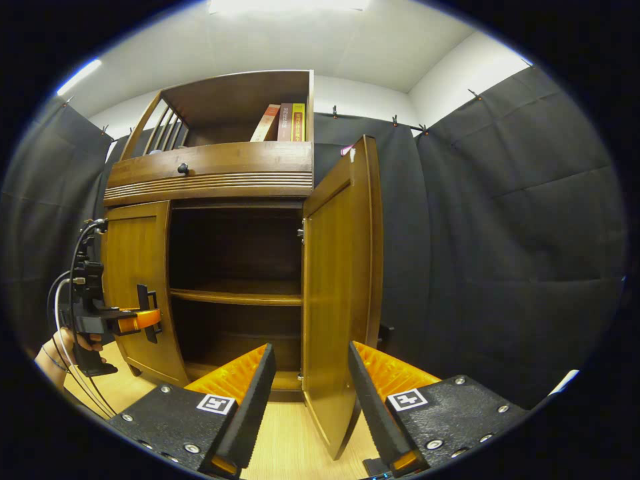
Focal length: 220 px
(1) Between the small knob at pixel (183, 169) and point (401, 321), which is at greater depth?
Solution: Point (401, 321)
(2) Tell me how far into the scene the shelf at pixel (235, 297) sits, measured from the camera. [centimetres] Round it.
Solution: 41cm
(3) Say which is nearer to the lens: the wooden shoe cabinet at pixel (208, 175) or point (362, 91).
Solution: The wooden shoe cabinet at pixel (208, 175)
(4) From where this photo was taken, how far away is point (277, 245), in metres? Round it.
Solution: 0.78m
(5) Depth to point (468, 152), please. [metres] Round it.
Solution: 0.74m
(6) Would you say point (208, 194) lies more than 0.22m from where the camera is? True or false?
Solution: True
